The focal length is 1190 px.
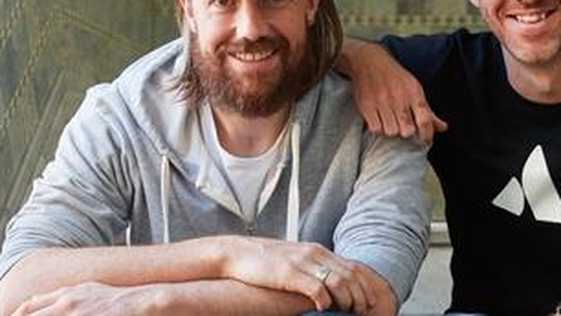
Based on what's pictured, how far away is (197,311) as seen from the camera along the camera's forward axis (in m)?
1.62

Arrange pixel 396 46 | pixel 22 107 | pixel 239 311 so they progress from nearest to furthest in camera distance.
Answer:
pixel 239 311 < pixel 396 46 < pixel 22 107

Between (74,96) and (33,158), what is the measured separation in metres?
0.47

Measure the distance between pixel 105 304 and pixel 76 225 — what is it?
8.3 inches

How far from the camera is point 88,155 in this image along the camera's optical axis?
6.01ft

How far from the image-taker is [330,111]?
189cm

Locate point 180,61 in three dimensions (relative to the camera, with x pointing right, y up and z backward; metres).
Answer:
(-0.16, 0.15, -1.91)

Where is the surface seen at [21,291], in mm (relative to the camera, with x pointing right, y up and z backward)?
(-354, -181, -1666)

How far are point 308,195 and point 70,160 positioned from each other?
369mm

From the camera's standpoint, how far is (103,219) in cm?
182

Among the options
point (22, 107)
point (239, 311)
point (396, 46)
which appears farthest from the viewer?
point (22, 107)

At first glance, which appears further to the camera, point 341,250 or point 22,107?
point 22,107

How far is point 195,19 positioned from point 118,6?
2.10m

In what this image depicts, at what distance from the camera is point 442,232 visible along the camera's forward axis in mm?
2851

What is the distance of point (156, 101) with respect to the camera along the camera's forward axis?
6.17 ft

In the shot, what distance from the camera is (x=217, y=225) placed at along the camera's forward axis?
1.87m

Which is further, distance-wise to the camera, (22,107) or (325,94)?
(22,107)

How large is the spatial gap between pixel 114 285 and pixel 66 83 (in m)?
1.37

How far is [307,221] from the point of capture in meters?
1.85

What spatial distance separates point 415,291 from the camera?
266 centimetres

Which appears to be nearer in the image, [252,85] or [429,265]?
[252,85]

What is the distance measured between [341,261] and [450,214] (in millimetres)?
391

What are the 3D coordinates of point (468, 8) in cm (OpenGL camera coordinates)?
(76, 60, -475)
